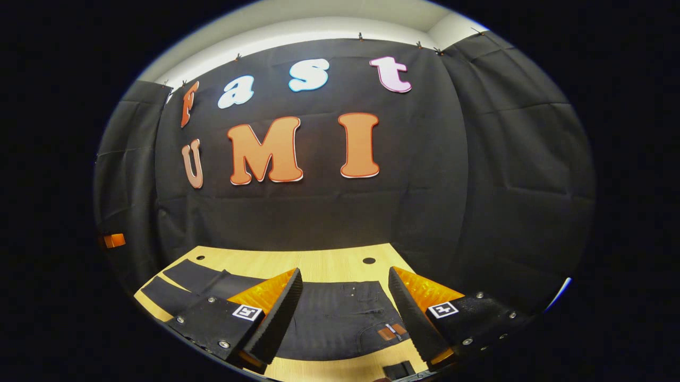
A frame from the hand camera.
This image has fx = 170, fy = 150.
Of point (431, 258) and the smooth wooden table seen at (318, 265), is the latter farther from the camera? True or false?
false
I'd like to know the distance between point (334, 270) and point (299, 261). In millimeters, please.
177 millimeters
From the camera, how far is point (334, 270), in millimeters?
613 millimeters
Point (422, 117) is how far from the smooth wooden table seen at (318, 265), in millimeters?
889 millimeters
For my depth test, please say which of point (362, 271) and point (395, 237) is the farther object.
point (395, 237)
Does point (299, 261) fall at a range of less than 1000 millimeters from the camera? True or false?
true
